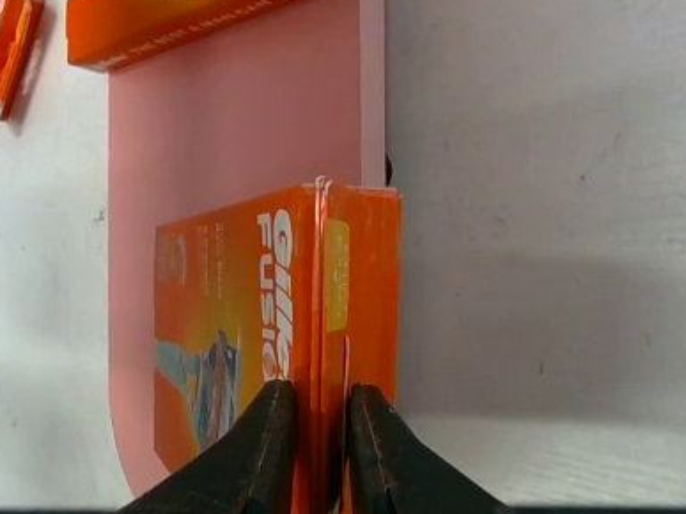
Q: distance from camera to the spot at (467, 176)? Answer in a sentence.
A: The scene depth at the spot at (467, 176) is 272 mm.
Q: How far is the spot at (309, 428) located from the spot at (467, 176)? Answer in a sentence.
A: The Euclidean distance from the spot at (309, 428) to the spot at (467, 176) measures 163 mm.
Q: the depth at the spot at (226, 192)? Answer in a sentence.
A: The spot at (226, 192) appears at a camera distance of 319 mm.
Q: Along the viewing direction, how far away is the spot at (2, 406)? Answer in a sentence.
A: From the viewpoint of this photo, the spot at (2, 406) is 514 mm away.
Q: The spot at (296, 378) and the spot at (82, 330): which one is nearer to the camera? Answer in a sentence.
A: In this photo, of the spot at (296, 378) and the spot at (82, 330), the one closer to the camera is the spot at (296, 378).
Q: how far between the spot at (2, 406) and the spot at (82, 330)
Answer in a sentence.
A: The Euclidean distance from the spot at (2, 406) to the spot at (82, 330) measures 130 mm.
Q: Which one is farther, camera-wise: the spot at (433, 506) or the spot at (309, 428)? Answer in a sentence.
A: Of the spot at (433, 506) and the spot at (309, 428), the more distant from the viewpoint is the spot at (309, 428).
